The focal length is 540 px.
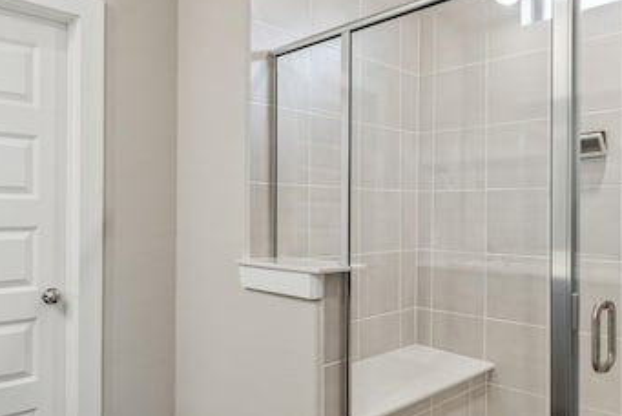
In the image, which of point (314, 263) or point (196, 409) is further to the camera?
point (196, 409)

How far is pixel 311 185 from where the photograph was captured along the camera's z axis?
207 cm

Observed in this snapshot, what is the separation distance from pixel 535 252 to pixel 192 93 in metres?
1.53

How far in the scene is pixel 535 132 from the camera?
1657 mm

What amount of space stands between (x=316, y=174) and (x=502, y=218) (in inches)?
27.9

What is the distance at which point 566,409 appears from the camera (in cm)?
131

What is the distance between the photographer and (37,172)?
2.16 metres

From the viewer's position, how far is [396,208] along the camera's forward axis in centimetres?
196

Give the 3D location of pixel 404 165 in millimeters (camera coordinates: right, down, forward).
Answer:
(353, -158, 1971)

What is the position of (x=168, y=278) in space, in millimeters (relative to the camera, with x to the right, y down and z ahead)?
(-609, 310, 2435)

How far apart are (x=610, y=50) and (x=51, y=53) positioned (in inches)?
79.3

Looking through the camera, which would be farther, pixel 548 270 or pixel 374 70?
pixel 374 70

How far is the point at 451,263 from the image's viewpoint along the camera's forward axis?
198 centimetres

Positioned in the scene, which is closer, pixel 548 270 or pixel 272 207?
pixel 548 270

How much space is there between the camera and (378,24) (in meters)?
1.85

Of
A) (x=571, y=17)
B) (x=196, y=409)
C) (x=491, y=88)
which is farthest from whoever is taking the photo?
(x=196, y=409)

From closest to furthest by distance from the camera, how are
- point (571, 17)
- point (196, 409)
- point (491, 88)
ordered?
point (571, 17), point (491, 88), point (196, 409)

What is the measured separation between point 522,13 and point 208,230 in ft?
4.67

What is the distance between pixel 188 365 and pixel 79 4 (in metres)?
1.50

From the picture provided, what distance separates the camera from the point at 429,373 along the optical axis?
2028mm

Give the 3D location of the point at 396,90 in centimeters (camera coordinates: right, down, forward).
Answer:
(33, -44, 199)

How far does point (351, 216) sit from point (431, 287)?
16.3 inches

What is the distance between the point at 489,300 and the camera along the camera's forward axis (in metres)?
1.93
